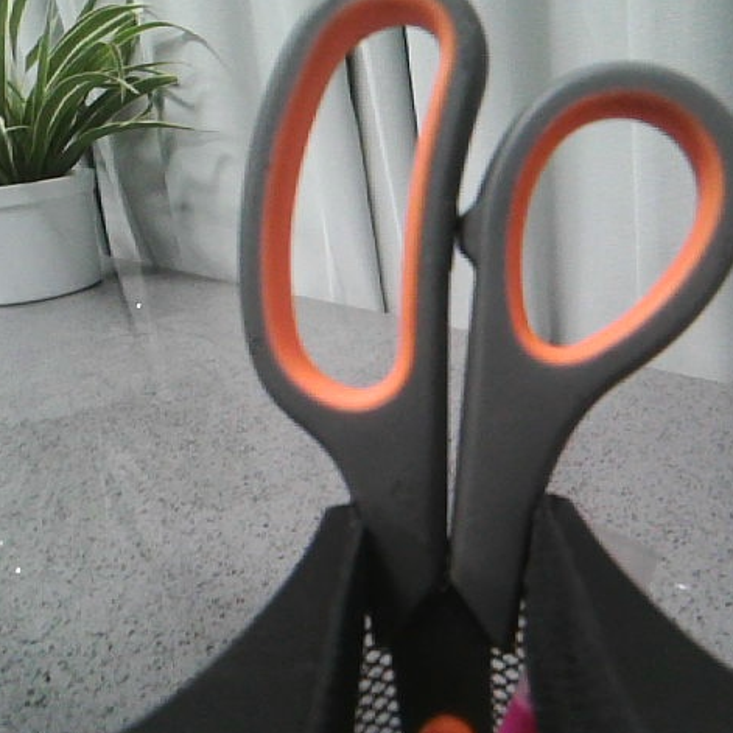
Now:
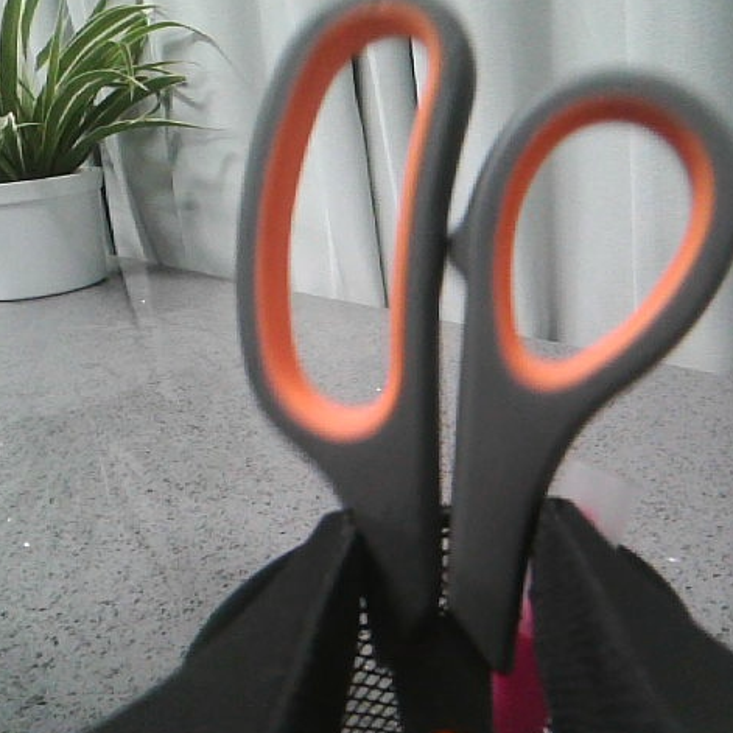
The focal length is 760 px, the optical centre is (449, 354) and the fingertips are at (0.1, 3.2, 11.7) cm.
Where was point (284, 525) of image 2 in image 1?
[282, 549]
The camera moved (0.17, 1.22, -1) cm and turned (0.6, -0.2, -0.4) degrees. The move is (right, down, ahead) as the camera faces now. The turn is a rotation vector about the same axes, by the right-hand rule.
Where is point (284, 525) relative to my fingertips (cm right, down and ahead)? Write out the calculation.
Match in image 1: (282, 549)
Lens distortion: small
Without the rotation = (282, 549) rotated by (-0.6, 0.2, 0.4) degrees = (283, 556)
Parallax in y = 556 - 525 = 31 px
Pixels from centre = 556 - 354 = 202 px
Depth = (focal length × move down - pixels from centre × move ahead) / parallax = (760 × 1.22 - 202 × (-1)) / 31 = (927.2 - (-202)) / 31 = 1129.2 / 31 = 36.4 cm
Right of the camera = (x - centre x) × depth / focal length = (284 - 449) × 36.4 / 760 = -7.9 cm
Down from the camera = (y - centre y) × depth / focal length = (525 - 354) × 36.4 / 760 = 8.2 cm
From the fingertips = (right, down, depth) - fingertips = (-7.9, 8.2, 36.4) - (0.1, 3.2, 11.7) = (-8.0, 5.0, 24.7) cm
Between the fingers? no
